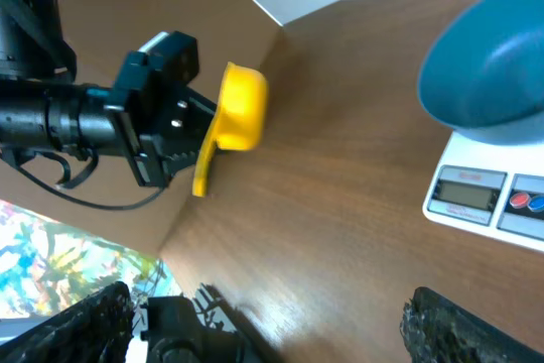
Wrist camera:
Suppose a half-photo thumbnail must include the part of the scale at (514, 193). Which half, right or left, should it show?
right

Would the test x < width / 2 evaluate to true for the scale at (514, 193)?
no

